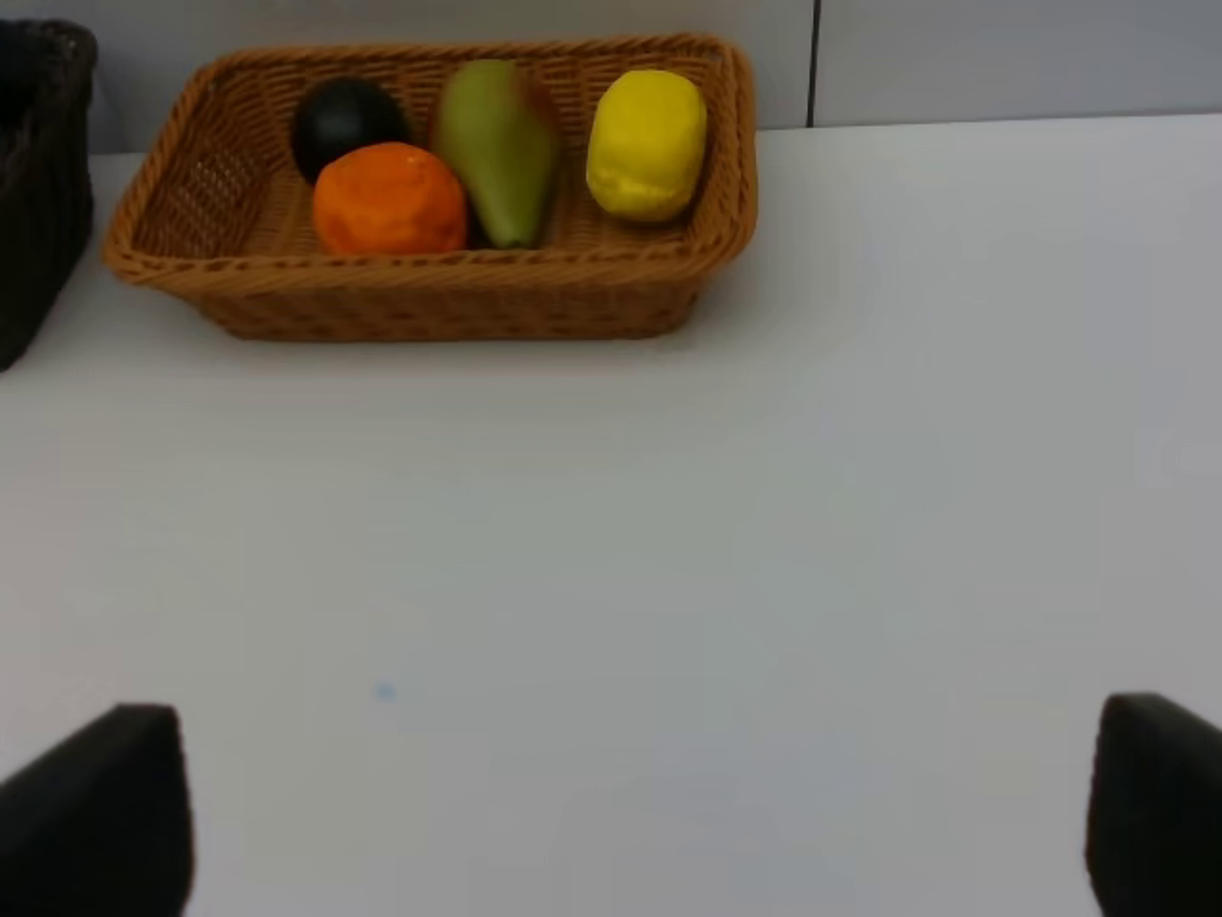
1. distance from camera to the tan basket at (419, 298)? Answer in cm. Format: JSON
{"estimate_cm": 51.9}
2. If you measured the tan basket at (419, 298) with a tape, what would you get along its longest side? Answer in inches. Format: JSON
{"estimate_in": 11.5}
